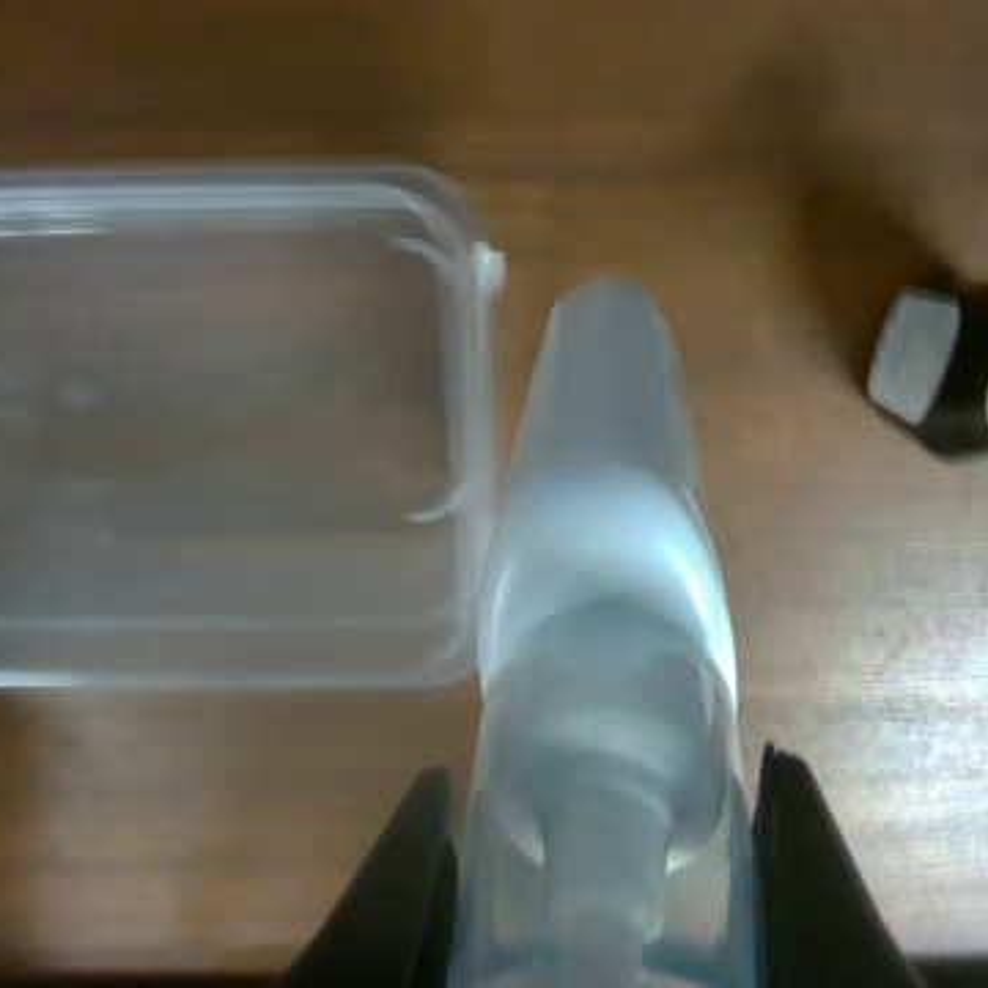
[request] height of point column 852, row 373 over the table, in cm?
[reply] 0.0 cm
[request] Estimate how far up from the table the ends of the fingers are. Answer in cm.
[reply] 23.3 cm
